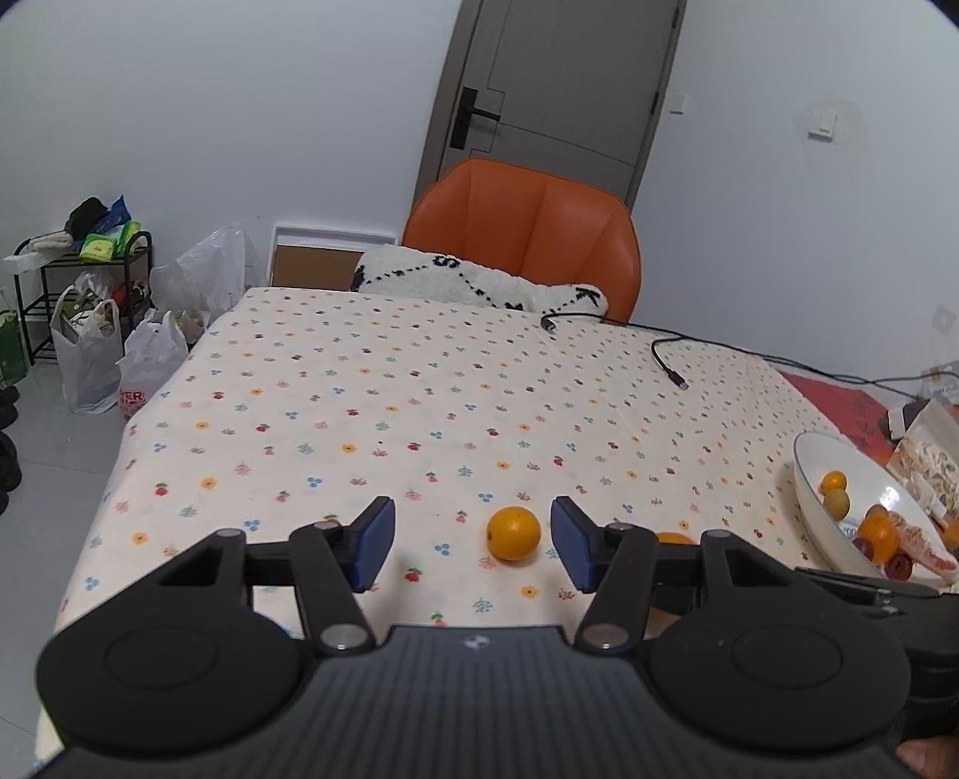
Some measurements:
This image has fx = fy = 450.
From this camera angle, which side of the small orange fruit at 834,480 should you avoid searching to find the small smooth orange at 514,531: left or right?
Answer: Right
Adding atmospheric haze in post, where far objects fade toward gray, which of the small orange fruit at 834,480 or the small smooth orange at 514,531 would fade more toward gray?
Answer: The small orange fruit
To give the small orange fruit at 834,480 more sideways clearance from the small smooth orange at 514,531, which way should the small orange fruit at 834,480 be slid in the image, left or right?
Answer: Right
